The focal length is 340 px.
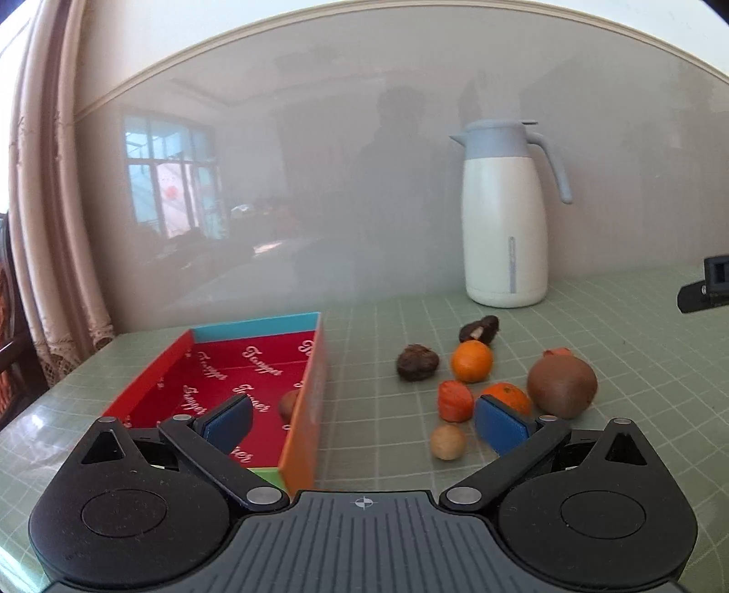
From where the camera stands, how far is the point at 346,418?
0.884 feet

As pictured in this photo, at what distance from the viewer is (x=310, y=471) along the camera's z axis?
20.2 centimetres

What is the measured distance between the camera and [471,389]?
27.8 centimetres

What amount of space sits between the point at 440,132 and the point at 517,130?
0.140 meters

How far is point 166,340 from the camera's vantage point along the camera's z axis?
49.8 cm

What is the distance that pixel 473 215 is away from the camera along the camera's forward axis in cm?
41.8

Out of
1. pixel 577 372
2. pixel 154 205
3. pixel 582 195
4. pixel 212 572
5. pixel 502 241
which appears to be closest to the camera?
pixel 212 572

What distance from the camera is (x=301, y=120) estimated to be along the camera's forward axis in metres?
0.474

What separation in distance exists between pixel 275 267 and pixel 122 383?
0.310m

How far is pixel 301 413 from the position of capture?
200 mm

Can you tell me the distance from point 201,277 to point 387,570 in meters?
0.615

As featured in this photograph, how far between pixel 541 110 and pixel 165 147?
0.663m

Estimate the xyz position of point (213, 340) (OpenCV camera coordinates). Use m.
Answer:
(-0.171, 0.028, 0.362)

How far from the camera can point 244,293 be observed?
1.882 feet

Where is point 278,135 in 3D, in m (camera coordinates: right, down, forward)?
(-0.139, -0.291, 0.484)

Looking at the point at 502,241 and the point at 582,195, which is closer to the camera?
the point at 502,241

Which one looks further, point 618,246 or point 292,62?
point 618,246

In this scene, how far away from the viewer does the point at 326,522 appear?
2.11 inches

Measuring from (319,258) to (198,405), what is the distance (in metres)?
0.319

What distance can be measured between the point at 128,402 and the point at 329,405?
0.177 meters

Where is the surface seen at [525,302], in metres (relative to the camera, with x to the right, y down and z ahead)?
(0.216, -0.018, 0.420)

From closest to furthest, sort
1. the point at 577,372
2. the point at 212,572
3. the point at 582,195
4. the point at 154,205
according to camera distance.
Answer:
the point at 212,572, the point at 577,372, the point at 582,195, the point at 154,205

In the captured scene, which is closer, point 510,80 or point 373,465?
point 373,465
